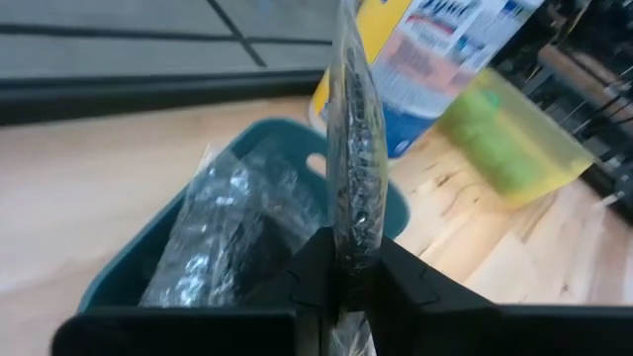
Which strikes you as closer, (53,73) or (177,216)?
(177,216)

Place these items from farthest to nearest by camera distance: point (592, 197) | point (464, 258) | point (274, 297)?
point (592, 197)
point (464, 258)
point (274, 297)

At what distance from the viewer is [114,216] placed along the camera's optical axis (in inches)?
6.76

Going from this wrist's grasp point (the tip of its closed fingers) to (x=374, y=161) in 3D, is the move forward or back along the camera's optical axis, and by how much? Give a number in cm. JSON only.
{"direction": "back", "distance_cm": 3.2}

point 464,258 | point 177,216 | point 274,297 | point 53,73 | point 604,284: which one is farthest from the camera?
point 604,284

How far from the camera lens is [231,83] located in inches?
10.30

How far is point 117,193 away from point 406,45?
0.664ft

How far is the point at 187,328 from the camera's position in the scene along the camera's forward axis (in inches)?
1.38

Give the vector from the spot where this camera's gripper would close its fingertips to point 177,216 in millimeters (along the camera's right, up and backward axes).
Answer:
(-64, 6, -12)

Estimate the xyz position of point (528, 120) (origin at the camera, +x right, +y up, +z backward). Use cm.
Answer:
(29.8, 8.7, -45.0)

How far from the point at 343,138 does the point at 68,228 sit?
0.156m

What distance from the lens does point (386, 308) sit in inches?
2.86

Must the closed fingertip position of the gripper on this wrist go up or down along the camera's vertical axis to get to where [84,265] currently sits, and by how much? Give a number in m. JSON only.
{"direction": "down", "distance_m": 0.021}

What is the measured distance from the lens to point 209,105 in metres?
0.257

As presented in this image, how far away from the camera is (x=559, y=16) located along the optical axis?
11.618ft

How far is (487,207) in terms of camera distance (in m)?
0.352

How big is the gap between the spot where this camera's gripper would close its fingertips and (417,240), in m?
0.176

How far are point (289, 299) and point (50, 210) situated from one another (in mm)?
163

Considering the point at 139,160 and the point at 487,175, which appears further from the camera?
the point at 487,175

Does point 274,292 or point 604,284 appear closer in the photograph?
point 274,292

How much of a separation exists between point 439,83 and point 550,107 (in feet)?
9.595

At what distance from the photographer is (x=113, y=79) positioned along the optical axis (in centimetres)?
20.7

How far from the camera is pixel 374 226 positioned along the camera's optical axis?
8.0 cm

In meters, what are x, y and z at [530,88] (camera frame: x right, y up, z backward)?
(1.122, 0.491, -1.678)

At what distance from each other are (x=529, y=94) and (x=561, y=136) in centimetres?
154.5

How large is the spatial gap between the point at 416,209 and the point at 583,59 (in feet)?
6.744

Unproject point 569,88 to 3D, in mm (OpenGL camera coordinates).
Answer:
(1224, 453, -1547)
